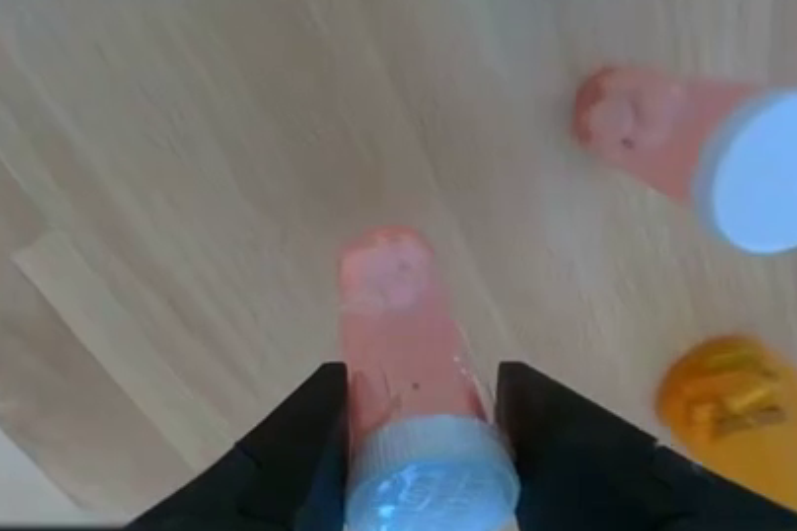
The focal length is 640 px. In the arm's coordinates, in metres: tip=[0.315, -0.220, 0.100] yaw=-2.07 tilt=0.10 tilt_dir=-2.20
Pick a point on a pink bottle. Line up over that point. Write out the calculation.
Pink bottle: pixel (403, 415)
Spot straight below the gripper: (415, 401)
Gap right in the picture ≈ -0.004 m
Gap up in the picture ≈ 0.007 m, after correcting for the viewing angle (in raw pixels, the point is below the landing spot)
Picture right, in the arm's axes = (cos(yaw), sin(yaw)) = (cos(-2.07), sin(-2.07)) = (-0.479, -0.878)
Picture up, in the arm's axes = (-sin(yaw), cos(yaw)) = (0.878, -0.479)
Move = gap right × picture right + gap up × picture up = -0.004 × (-0.479, -0.878) + 0.007 × (0.878, -0.479) = (0.008, 0.000) m
Target = tip + move = (0.315, -0.220) + (0.008, 0.000) = (0.323, -0.220) m
Length of the move = √(0.008² + 0.000²) = 0.008 m
Already lined up (within 0.02 m)? 0.008 < 0.02, so yes
